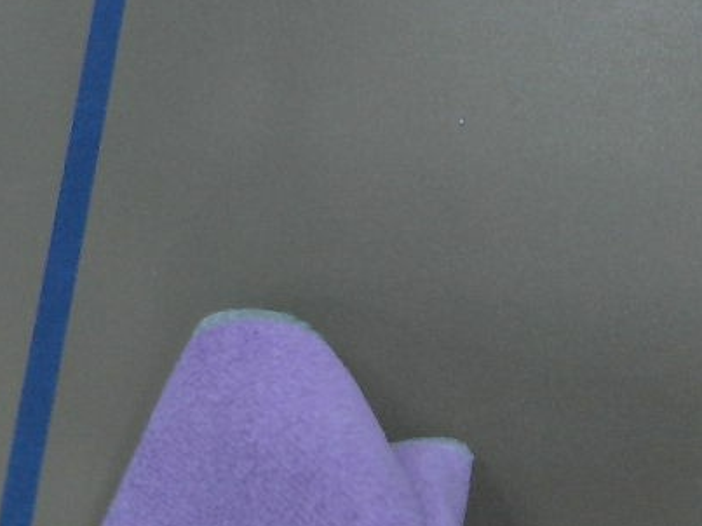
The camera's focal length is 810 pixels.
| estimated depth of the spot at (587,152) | 0.242 metres. |
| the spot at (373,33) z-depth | 0.253 metres. |
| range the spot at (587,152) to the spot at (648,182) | 0.020 metres. |
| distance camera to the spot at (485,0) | 0.251 metres. |
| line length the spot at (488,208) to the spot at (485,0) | 0.067 metres. |
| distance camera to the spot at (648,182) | 0.239 metres. |
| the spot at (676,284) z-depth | 0.235 metres. |
